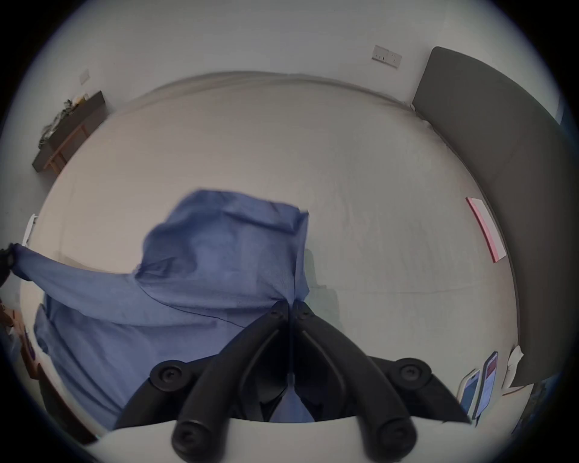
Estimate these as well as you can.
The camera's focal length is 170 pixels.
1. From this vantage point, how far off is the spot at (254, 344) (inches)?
2.6 in
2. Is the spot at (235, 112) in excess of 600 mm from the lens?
no
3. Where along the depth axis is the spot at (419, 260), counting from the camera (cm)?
21.5 cm
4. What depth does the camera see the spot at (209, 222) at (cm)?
19.5 cm
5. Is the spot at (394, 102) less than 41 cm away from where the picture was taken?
no
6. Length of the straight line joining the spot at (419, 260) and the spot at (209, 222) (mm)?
304 mm
